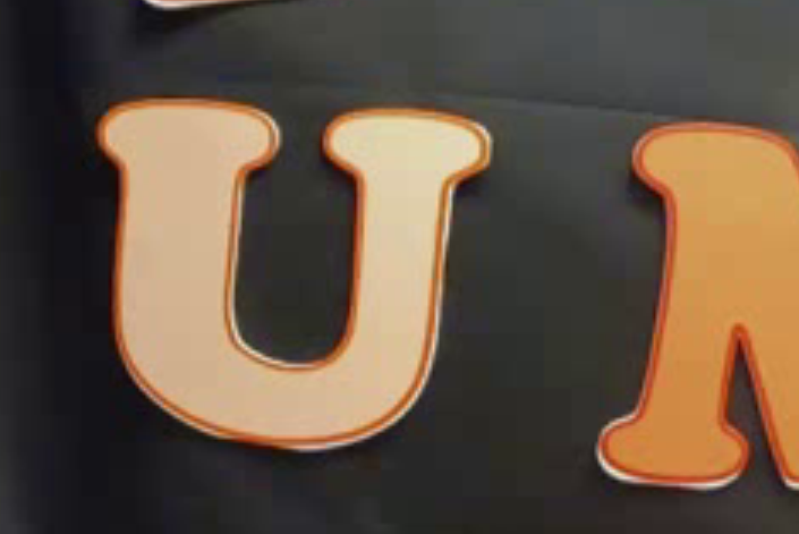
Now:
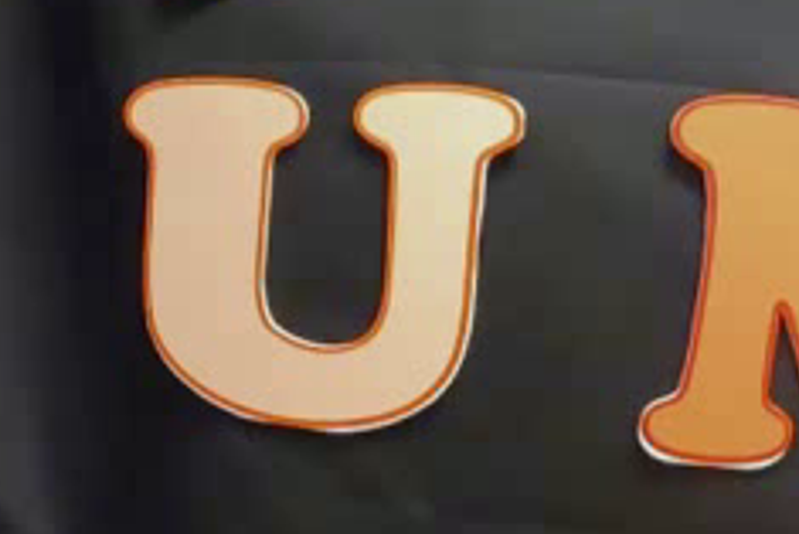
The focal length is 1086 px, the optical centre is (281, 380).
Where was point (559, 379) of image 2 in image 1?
[520, 399]
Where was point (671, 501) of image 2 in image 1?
[627, 520]
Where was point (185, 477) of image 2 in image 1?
[151, 492]
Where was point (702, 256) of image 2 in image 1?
[662, 281]
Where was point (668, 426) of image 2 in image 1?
[626, 446]
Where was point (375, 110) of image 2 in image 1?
[345, 134]
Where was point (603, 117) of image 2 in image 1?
[568, 143]
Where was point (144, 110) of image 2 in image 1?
[117, 130]
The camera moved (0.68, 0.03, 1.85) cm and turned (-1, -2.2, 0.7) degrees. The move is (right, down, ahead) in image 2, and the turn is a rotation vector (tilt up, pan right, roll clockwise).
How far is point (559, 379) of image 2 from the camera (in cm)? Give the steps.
Match in image 1: (520, 399)
Lens distortion: small
Without the rotation = (520, 399) rotated by (1, 2.2, -0.7) degrees = (564, 377)
Parallax in x = 564 − 559 = 5 px, too small to triangulate
Depth ≈ 81.9 cm
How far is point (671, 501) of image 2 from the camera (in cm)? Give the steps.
Match in image 1: (627, 520)
Lens distortion: too large to triangulate
Depth ≈ 80.7 cm
